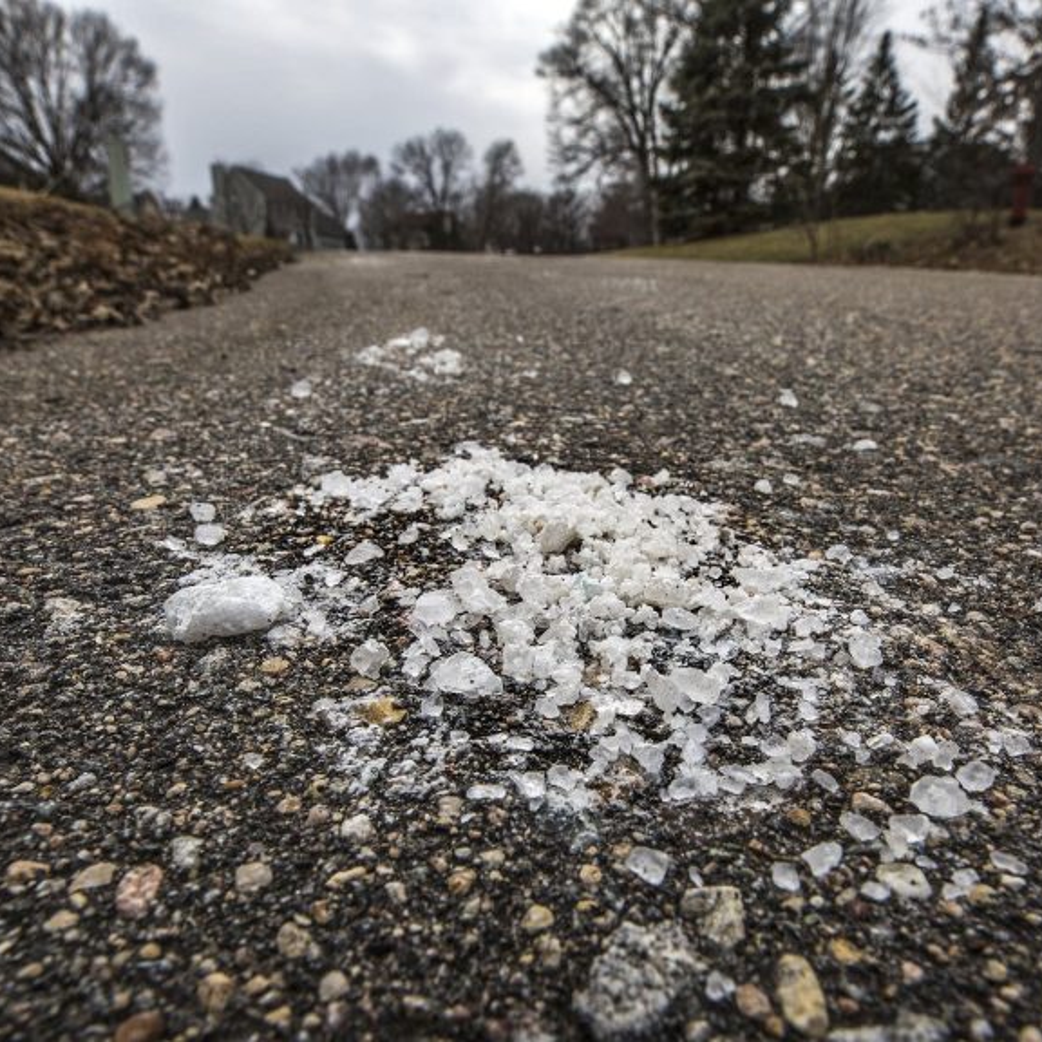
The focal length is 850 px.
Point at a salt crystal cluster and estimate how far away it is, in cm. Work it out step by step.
Location: (594, 646)
Endpoints: (179, 549), (1024, 749)
Span in pixels = sqrt((1024 - 179)**2 + (749 - 549)**2) = 868 px
Real span ~ 22.0 cm
Distance from the camera = focal length * real span / span in pixels = 850 * 22.0 / 868 = 21.5 cm
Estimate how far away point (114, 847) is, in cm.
19.4
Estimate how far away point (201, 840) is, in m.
0.20
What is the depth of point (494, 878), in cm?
19.4
